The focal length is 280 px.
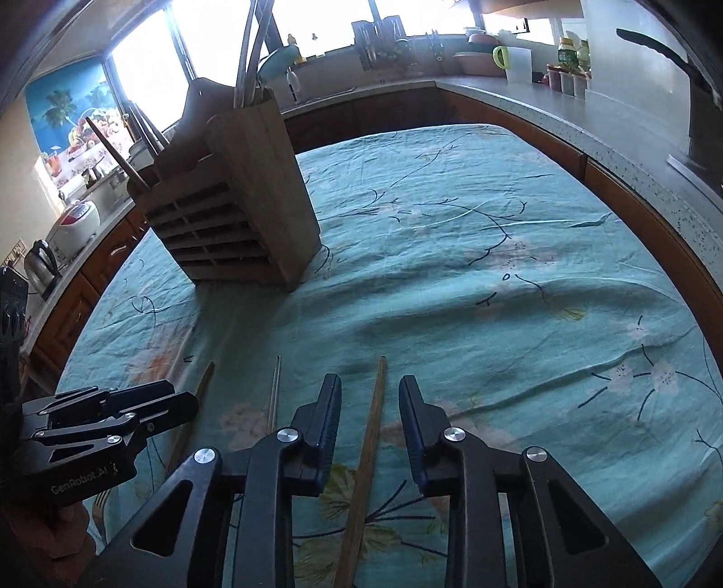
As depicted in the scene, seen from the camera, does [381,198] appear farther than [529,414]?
Yes

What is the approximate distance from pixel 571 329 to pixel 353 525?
0.497 ft

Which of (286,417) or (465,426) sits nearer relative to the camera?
(465,426)

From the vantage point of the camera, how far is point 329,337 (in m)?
0.168

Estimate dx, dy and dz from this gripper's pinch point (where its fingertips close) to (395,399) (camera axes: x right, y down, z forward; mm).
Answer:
(13, 7, 3)

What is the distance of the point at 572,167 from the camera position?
26.9 cm

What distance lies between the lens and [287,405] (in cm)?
14.3

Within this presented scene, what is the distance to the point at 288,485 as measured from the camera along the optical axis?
0.205 feet

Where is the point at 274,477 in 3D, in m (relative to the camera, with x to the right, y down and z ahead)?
(-0.023, 0.042, 0.058)

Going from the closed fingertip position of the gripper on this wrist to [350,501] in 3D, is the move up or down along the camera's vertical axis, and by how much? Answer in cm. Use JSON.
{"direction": "down", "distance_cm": 4.9}

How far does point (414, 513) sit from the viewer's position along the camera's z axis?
0.094 meters

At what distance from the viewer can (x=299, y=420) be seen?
8.6cm

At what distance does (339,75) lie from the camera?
111.7cm

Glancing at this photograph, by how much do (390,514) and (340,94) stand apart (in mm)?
1296

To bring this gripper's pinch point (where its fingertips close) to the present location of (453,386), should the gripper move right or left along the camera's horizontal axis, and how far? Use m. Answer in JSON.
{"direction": "right", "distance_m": 0.041}

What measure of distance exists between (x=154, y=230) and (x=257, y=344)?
0.538 ft

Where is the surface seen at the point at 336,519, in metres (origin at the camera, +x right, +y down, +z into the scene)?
(-0.014, 0.093, 0.099)

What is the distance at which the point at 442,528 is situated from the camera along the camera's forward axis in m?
0.086

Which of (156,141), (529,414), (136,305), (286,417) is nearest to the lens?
(529,414)

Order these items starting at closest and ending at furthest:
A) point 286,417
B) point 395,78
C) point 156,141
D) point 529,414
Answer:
point 529,414, point 286,417, point 156,141, point 395,78

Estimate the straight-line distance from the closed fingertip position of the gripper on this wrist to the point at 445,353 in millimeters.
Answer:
44

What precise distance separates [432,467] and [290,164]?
0.651 feet

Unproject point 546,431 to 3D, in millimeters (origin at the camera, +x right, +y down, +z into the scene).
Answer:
(82, 56, 100)

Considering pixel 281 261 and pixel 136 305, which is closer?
pixel 281 261

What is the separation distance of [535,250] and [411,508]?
180 mm

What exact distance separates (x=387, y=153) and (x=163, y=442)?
1.380 feet

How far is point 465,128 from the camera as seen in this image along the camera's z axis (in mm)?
377
